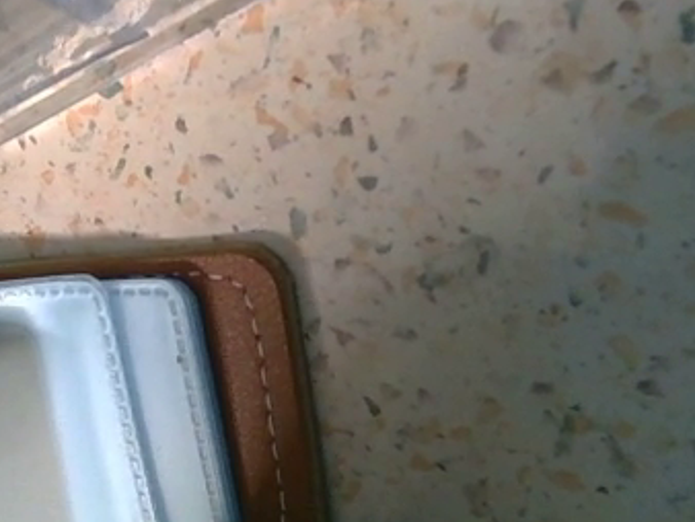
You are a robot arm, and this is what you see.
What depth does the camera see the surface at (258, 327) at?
About 85 mm from the camera.

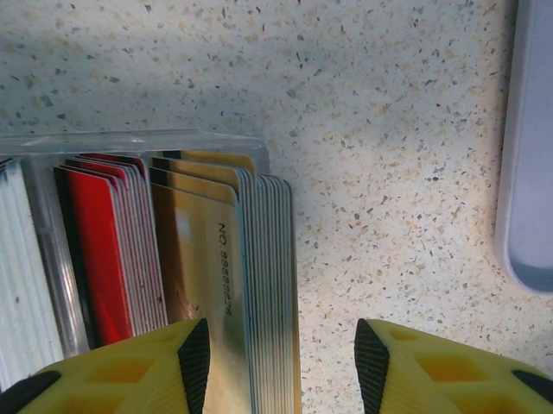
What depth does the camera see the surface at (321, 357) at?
About 185 mm from the camera.

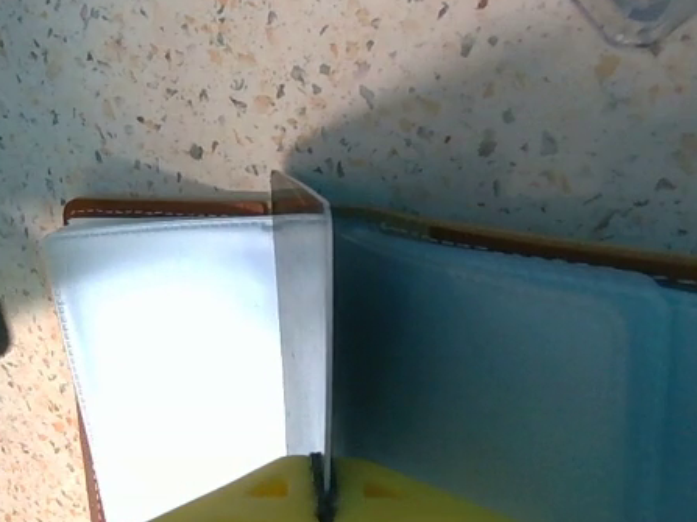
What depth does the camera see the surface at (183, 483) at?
About 145 mm from the camera.

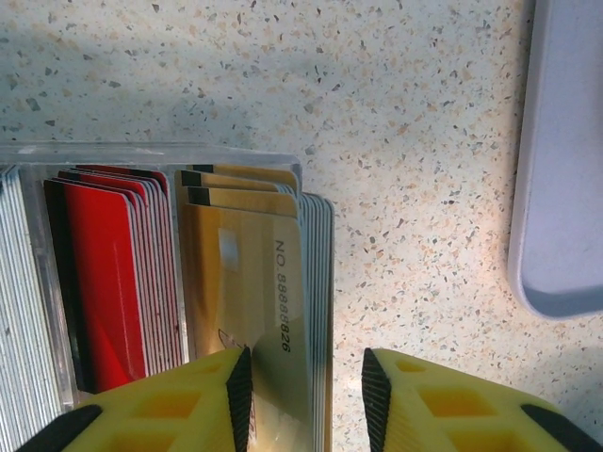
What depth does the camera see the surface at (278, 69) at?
About 145 mm from the camera.

